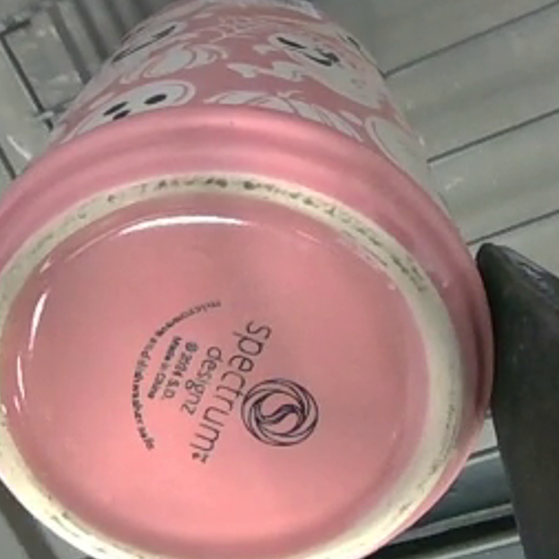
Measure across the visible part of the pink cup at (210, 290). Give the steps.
Real span: about 8.1 cm
Endpoints: (33, 157), (458, 475)
Span in the image = sqrt((458 - 33)^2 + (475 - 157)^2) = 531 px
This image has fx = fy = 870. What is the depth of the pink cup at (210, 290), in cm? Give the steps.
Distance = focal length * real span / span in the image = 870 * 8.1 / 531 = 13.3 cm
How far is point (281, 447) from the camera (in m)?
0.14
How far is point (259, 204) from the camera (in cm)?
12.0
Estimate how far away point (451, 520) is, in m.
0.33
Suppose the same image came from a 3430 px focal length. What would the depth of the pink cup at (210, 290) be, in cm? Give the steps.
Distance = focal length * real span / span in the image = 3430 * 8.1 / 531 = 52.3 cm
